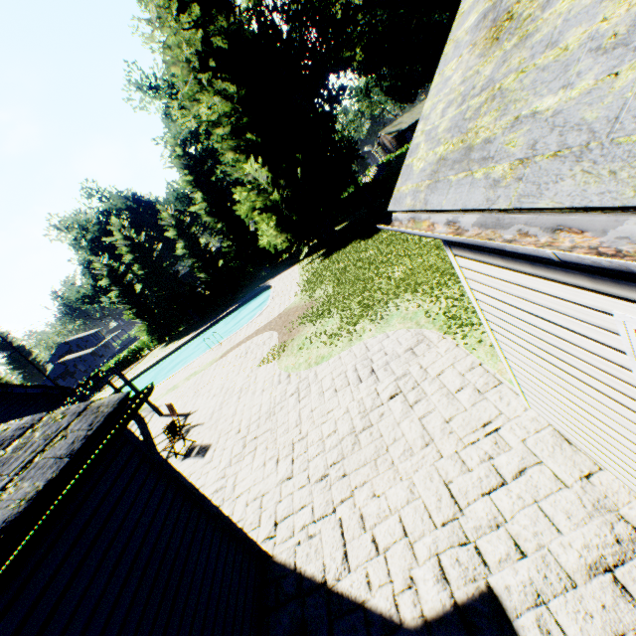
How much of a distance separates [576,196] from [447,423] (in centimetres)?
456

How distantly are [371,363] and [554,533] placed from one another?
5080mm

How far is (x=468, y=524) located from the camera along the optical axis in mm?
3902

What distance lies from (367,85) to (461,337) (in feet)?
213

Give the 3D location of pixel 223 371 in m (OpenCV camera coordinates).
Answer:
(-4.57, 2.56, 15.30)

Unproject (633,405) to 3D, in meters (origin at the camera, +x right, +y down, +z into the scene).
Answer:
(2.40, 0.67, 2.42)

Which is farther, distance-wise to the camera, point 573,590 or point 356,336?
point 356,336

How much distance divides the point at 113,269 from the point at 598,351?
4200 centimetres

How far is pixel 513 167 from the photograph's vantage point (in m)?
1.99

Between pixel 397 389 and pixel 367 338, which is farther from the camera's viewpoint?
pixel 367 338

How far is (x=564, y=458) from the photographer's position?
3877 millimetres

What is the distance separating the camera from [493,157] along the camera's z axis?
2.23m

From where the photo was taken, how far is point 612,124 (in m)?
1.41

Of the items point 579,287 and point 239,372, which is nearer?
point 579,287

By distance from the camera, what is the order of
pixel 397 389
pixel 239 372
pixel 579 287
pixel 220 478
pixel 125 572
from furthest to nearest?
pixel 239 372 → pixel 220 478 → pixel 397 389 → pixel 125 572 → pixel 579 287

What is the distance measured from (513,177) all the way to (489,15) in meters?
2.12

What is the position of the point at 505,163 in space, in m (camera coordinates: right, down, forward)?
(1.22, -1.01, 2.08)

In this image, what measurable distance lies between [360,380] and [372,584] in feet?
14.1

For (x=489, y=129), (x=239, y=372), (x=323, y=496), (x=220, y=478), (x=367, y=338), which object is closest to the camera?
(x=489, y=129)

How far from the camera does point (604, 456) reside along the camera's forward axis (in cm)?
339

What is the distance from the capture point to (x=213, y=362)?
17938mm

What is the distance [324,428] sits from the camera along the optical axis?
23.3 ft

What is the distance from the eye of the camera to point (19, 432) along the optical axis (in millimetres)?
3461
